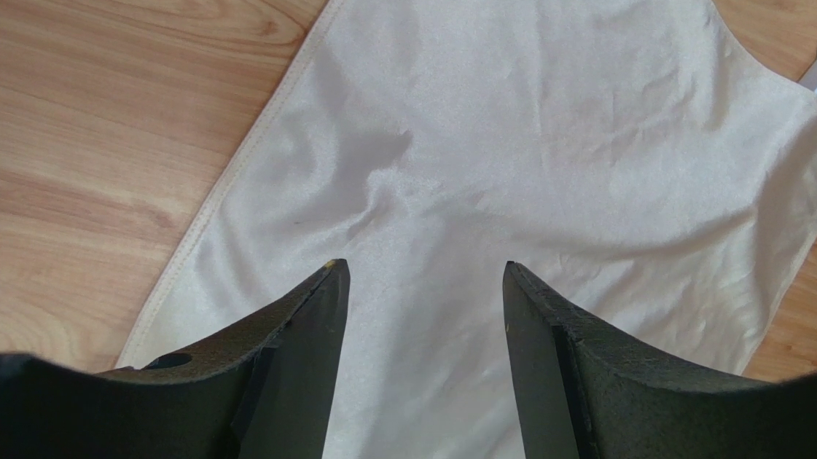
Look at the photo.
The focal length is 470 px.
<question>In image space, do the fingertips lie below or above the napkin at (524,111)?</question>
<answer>below</answer>
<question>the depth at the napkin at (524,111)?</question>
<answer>approximately 308 millimeters</answer>
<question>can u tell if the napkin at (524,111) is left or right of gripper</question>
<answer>right</answer>
